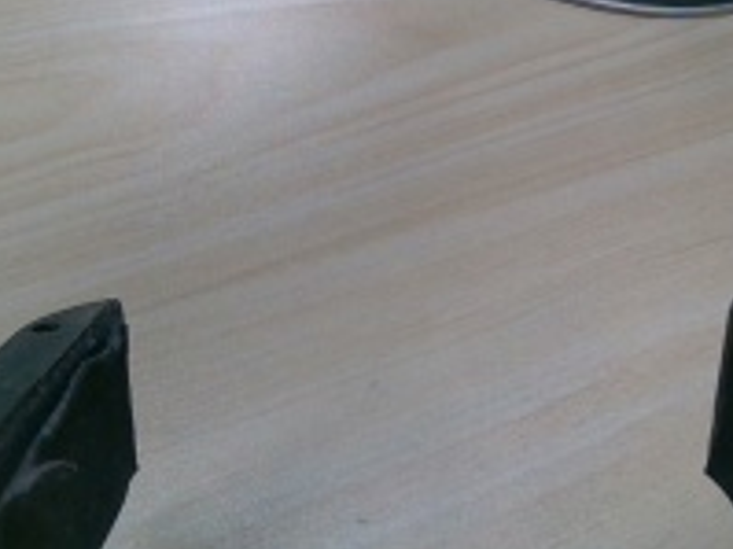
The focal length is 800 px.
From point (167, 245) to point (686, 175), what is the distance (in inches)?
4.71

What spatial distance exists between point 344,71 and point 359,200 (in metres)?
0.04

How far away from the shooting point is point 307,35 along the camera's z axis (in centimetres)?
20.0

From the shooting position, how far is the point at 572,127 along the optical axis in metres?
0.19

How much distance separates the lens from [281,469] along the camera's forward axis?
139 mm

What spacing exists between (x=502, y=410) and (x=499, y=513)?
0.77 inches

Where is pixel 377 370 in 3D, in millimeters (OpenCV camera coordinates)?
(2, 18, 152)

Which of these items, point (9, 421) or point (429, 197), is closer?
point (9, 421)

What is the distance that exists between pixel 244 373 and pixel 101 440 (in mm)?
65

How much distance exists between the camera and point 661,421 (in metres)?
0.15

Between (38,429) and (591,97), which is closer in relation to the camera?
(38,429)

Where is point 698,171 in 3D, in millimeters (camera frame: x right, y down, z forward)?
(78, -24, 190)

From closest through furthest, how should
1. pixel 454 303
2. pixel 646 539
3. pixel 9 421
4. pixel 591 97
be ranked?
pixel 9 421 < pixel 646 539 < pixel 454 303 < pixel 591 97

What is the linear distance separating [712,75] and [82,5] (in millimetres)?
160

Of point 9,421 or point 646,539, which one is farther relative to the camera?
point 646,539

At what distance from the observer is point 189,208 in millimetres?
167

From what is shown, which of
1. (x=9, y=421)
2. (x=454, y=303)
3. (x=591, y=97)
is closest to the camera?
(x=9, y=421)

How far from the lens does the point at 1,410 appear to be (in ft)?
0.23

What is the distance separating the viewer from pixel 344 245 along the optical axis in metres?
0.17

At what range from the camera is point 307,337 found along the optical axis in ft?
0.51

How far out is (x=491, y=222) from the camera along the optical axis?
0.572 ft

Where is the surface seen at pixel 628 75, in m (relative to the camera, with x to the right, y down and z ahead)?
(0.066, -0.050, 0.206)

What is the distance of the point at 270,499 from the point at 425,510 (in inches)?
1.06
